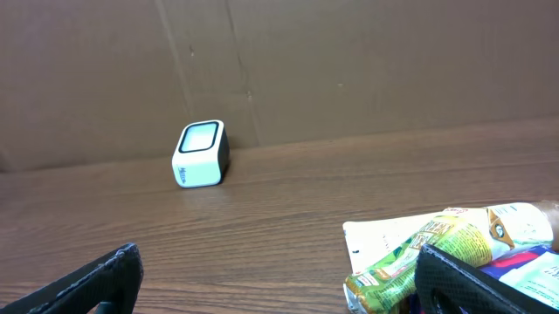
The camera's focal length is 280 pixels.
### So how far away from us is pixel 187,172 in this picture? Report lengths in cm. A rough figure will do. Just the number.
52

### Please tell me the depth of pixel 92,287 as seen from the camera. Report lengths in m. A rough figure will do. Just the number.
0.07

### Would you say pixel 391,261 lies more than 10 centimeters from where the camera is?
yes

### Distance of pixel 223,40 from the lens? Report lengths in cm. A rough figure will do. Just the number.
57

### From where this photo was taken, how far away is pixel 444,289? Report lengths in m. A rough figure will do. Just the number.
0.08

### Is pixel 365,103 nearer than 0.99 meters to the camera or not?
yes

